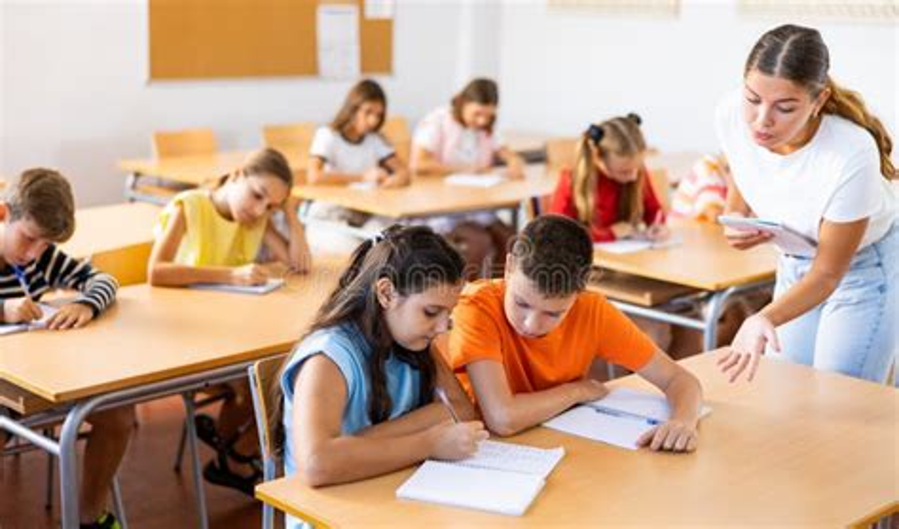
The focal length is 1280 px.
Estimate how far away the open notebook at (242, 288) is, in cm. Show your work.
Endpoints: (190, 288), (283, 281)
True size ≈ 26.1 cm
Apparent size = sqrt((283 - 190)^2 + (288 - 281)^2) = 93 px
Depth = focal length * true size / apparent size = 1280 * 26.1 / 93 = 359.2 cm
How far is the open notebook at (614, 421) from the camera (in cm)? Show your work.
Endpoints: (544, 426), (669, 408)
True size ≈ 24.6 cm
Apparent size = sqrt((669 - 544)^2 + (426 - 408)^2) = 126 px
Depth = focal length * true size / apparent size = 1280 * 24.6 / 126 = 249.9 cm
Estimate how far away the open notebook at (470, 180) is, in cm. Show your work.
Endpoints: (444, 180), (503, 180)
True size ≈ 25.9 cm
Apparent size = 503 - 444 = 59 px
Depth = focal length * true size / apparent size = 1280 * 25.9 / 59 = 561.9 cm
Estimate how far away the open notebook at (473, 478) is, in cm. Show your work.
Endpoints: (396, 496), (564, 450)
True size ≈ 28.9 cm
Apparent size = sqrt((564 - 396)^2 + (496 - 450)^2) = 174 px
Depth = focal length * true size / apparent size = 1280 * 28.9 / 174 = 212.6 cm
